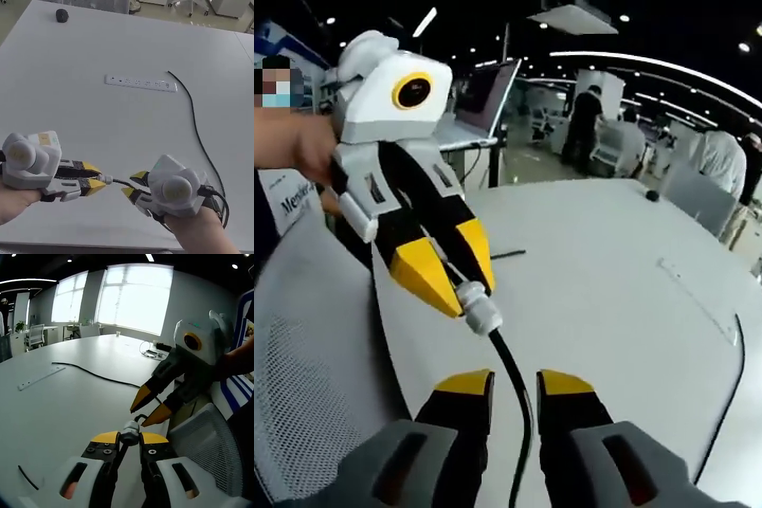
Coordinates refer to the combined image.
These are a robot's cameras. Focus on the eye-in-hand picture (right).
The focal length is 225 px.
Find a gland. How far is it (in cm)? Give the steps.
Position in the image: (478, 313)
Edges: (461, 283), (492, 330)
Apparent span = √((492 − 461)² + (330 − 283)²) = 56 px
Real span ≈ 3.1 cm
Depth = focal length × real span ÷ apparent span = 225 × 3.1 ÷ 56 = 12.5 cm
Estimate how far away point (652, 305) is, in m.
0.355
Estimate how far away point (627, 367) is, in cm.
26.2
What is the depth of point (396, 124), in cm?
11.7
